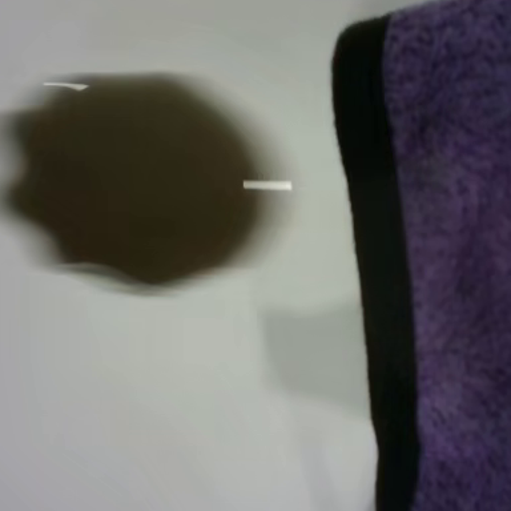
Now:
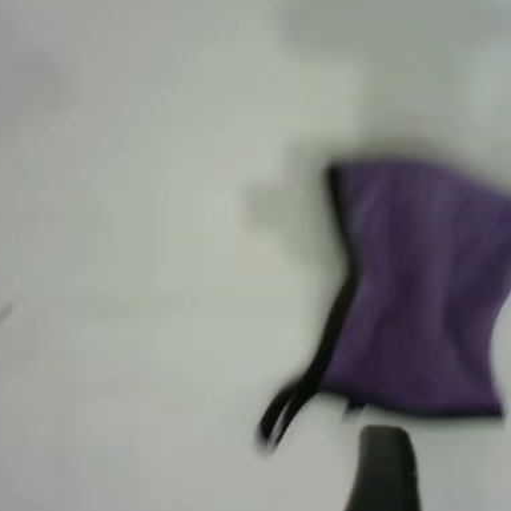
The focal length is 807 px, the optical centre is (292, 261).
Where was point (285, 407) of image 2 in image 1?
out of view
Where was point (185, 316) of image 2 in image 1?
out of view
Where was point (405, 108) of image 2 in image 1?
out of view
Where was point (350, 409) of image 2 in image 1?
out of view
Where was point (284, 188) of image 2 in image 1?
out of view
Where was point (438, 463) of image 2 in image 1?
out of view
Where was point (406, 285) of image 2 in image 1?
out of view
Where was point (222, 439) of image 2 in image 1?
out of view
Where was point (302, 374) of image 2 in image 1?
out of view
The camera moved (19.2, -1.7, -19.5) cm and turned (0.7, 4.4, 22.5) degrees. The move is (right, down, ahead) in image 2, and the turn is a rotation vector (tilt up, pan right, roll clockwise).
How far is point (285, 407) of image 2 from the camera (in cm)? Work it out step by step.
Same point in image 1: out of view, so can't triangulate
Estimated depth ≈ 42.7 cm
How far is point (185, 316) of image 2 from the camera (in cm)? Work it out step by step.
Same point in image 1: out of view, so can't triangulate
Estimated depth ≈ 41.6 cm
